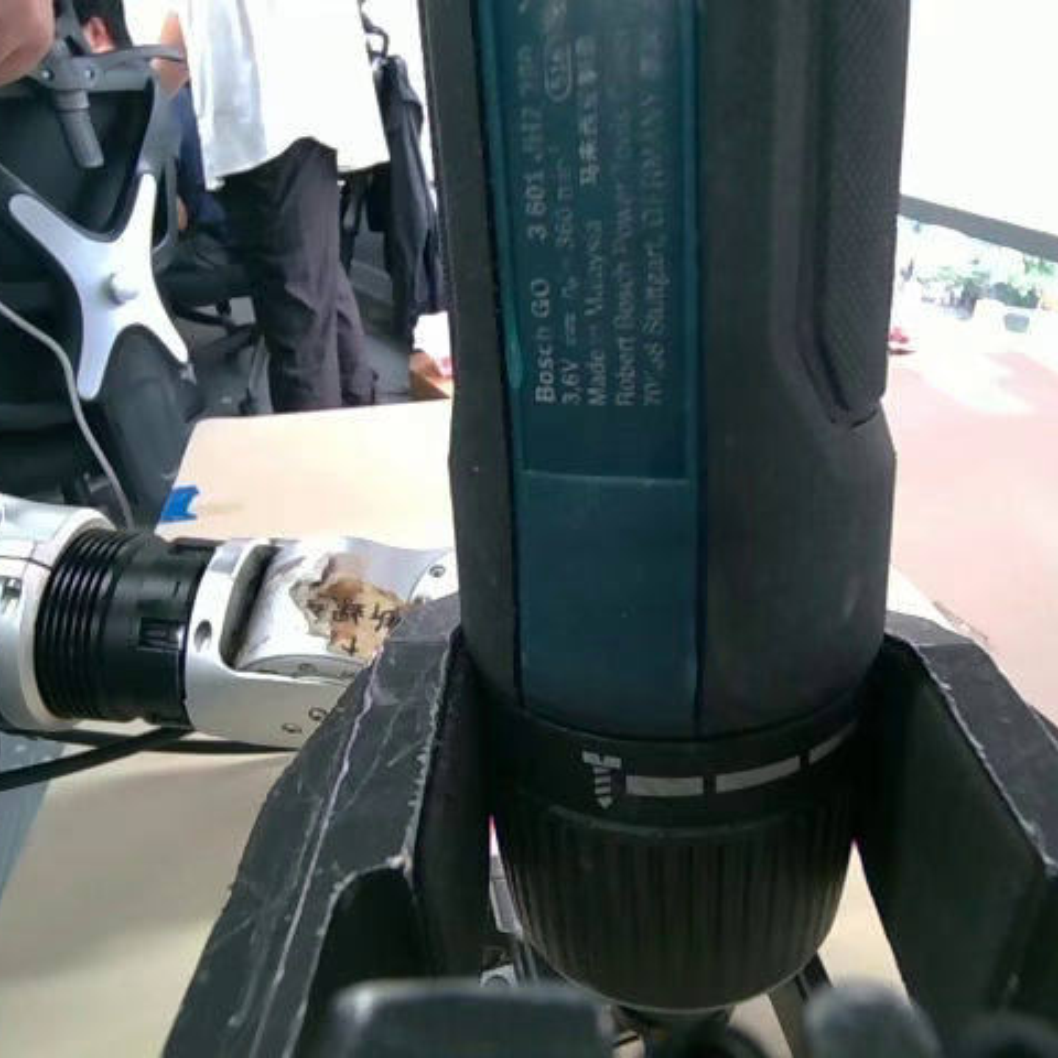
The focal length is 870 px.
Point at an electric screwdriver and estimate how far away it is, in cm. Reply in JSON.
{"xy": [673, 170], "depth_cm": 5.8}
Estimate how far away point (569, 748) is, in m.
0.07
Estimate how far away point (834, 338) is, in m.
0.06
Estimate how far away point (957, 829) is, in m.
0.07
